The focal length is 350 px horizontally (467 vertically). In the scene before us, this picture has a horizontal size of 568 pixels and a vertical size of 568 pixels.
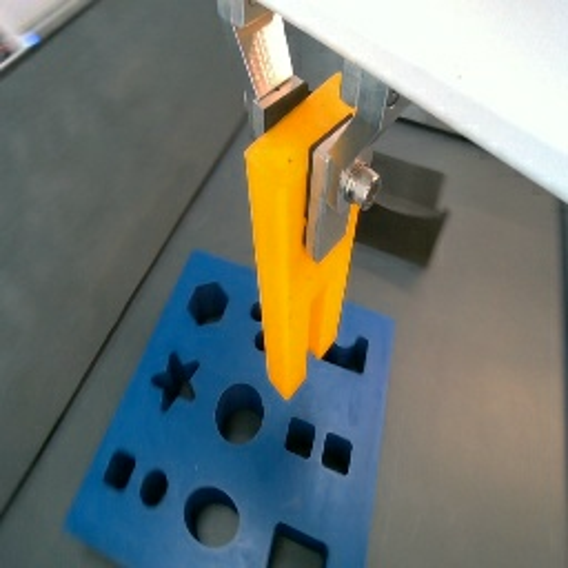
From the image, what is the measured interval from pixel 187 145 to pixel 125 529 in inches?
14.78

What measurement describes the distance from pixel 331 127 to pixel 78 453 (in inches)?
13.82

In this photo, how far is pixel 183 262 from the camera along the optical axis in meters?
0.454

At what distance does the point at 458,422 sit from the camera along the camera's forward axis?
0.355 m

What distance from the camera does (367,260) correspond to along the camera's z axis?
17.87 inches

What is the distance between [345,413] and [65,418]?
288mm

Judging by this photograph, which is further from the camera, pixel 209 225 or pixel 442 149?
pixel 442 149

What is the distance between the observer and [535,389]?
37.1 cm

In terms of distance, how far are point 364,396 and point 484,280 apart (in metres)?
0.234

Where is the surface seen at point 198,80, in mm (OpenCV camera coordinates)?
(-120, -235, 528)

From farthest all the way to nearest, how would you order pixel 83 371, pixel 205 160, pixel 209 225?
pixel 205 160, pixel 209 225, pixel 83 371

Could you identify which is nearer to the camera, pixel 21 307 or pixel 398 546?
pixel 398 546

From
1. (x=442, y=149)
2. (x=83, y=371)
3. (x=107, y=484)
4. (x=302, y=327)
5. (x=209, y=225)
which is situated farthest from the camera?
(x=442, y=149)

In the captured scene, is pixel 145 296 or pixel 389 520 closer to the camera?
pixel 389 520

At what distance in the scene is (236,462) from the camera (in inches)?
11.46

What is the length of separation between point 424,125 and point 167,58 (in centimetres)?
41.3

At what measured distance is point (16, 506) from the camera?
322 mm

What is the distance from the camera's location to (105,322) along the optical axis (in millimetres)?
397

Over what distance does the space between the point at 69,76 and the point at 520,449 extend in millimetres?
575

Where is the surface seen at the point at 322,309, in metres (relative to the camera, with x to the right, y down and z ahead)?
(0.026, 0.010, 0.200)

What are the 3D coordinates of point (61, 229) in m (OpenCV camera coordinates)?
(-0.236, -0.046, 0.376)

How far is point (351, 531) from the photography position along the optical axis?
0.875 feet

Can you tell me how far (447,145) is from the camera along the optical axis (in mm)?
562
